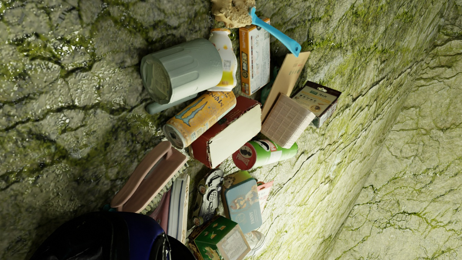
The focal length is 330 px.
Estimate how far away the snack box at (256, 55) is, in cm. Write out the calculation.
Opposite edges: (251, 24), (253, 93)
Actual span across the line of sight ≈ 14.7 cm
Span in the image = √((253 - 251)² + (93 - 24)²) = 69 px
Depth = focal length · actual span / span in the image = 330 · 14.7 / 69 = 70.3 cm
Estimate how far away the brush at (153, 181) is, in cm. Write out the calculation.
Opposite edges: (174, 147), (119, 211)
Actual span across the line of sight ≈ 14.5 cm
Span in the image = √((174 - 119)² + (211 - 147)²) = 84 px
Depth = focal length · actual span / span in the image = 330 · 14.5 / 84 = 57.0 cm
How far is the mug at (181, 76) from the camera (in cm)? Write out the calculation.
Opposite edges: (143, 86), (221, 59)
Actual span across the line of sight ≈ 13.3 cm
Span in the image = √((221 - 143)² + (86 - 59)²) = 83 px
Depth = focal length · actual span / span in the image = 330 · 13.3 / 83 = 52.9 cm
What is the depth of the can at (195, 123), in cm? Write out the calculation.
Opposite edges: (169, 141), (232, 91)
Actual span across the line of sight ≈ 15.0 cm
Span in the image = √((232 - 169)² + (141 - 91)²) = 80 px
Depth = focal length · actual span / span in the image = 330 · 15.0 / 80 = 61.9 cm
